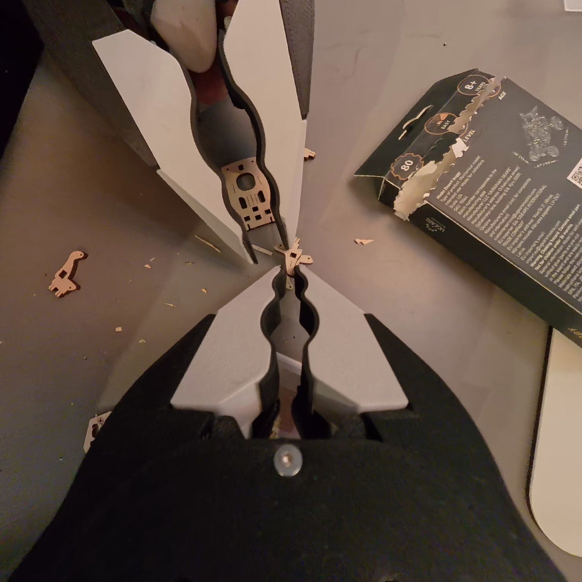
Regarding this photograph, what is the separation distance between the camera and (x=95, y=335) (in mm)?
161

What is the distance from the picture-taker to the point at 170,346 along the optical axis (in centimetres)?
16.1

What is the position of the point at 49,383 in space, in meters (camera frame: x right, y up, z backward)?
(-0.156, -0.060, -0.158)

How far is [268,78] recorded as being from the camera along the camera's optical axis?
0.326 ft

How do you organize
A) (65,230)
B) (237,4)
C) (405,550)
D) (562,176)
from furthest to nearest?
(65,230), (562,176), (237,4), (405,550)

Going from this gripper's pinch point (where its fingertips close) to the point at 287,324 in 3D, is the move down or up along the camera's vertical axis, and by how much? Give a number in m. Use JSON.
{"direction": "down", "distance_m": 0.037}

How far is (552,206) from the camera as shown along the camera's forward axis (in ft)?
0.45

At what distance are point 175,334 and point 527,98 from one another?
26.1 centimetres

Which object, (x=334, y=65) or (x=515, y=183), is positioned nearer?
(x=515, y=183)

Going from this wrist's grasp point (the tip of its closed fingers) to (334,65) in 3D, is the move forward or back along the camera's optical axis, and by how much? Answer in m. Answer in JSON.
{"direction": "forward", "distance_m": 0.027}

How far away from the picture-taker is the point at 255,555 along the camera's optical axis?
0.126 ft

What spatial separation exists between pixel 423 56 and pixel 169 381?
263mm

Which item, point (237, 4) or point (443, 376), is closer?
point (237, 4)

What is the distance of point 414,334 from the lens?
16.1cm

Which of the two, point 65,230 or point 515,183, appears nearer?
point 515,183

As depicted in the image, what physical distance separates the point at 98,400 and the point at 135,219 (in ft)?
0.40

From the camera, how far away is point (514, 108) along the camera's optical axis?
0.14 meters

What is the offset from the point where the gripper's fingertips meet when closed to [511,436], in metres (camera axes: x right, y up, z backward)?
(0.138, -0.107, -0.001)

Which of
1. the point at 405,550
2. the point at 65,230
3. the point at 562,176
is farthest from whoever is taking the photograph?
the point at 65,230

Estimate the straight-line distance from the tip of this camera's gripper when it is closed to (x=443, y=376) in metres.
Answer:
0.12

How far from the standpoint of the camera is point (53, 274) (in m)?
0.17

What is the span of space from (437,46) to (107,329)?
0.31 m

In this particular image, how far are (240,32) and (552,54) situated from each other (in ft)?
0.79

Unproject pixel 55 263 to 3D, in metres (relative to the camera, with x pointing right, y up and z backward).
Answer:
(-0.160, 0.019, -0.166)

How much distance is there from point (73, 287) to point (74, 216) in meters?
0.05

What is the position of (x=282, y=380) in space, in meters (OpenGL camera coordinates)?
(-0.005, -0.058, -0.158)

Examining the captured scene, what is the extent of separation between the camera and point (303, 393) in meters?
0.16
